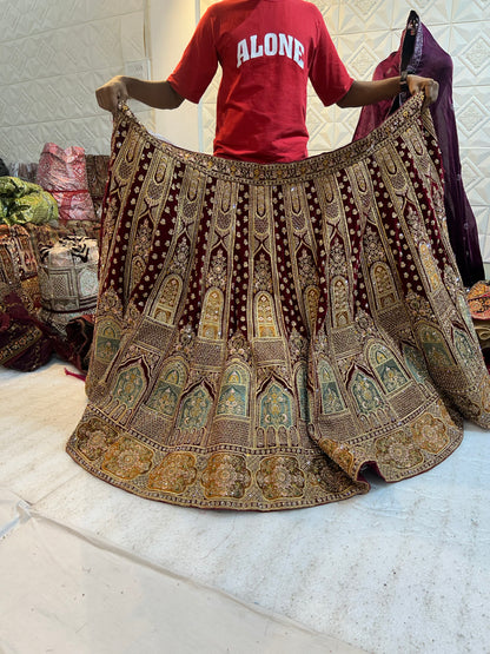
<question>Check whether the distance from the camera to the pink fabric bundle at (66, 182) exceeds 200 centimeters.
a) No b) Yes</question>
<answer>b</answer>
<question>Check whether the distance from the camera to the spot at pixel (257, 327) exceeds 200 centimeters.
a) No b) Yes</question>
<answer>a</answer>
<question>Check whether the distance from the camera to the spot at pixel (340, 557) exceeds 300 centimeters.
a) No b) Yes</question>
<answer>a</answer>
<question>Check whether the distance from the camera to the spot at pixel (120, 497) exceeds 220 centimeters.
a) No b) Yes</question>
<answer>a</answer>
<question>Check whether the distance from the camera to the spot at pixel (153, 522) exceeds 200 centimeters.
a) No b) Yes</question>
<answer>a</answer>
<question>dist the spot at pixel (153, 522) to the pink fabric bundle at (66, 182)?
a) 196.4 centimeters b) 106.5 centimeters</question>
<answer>a</answer>
